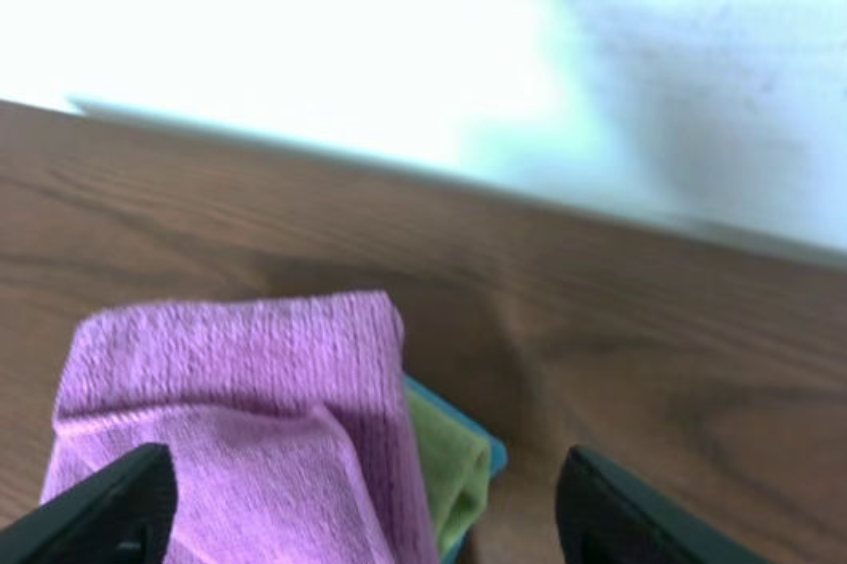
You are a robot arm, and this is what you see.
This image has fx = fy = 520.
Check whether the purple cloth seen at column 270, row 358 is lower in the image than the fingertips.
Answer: no
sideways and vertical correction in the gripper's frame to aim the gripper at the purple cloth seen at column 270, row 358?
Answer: left: 3.4 centimeters, then down: 3.8 centimeters
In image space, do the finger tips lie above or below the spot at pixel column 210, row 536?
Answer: above
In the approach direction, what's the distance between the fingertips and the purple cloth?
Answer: approx. 9.3 centimeters
